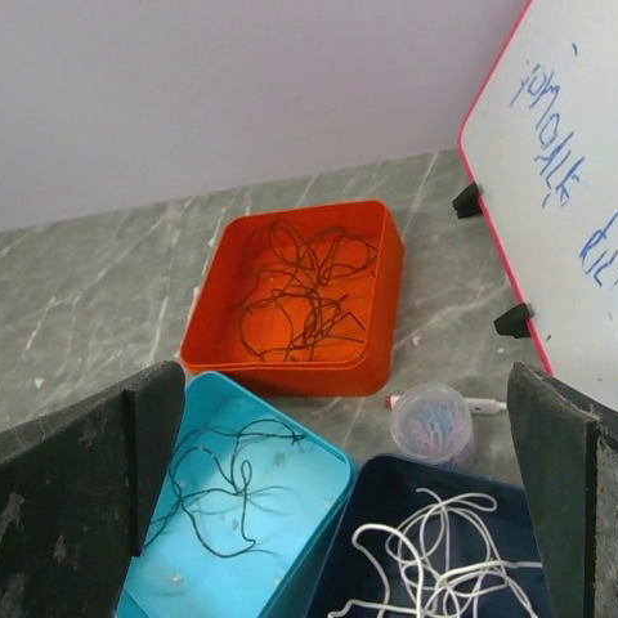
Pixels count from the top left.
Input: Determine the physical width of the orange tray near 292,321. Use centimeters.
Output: 19.6 centimeters, roughly.
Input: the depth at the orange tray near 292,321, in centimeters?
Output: Roughly 56.4 centimeters from the viewpoint.
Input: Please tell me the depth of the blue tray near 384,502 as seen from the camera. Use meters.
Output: 0.431 meters from the camera.
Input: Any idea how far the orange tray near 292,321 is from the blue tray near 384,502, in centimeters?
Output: I get 21.0 centimeters.
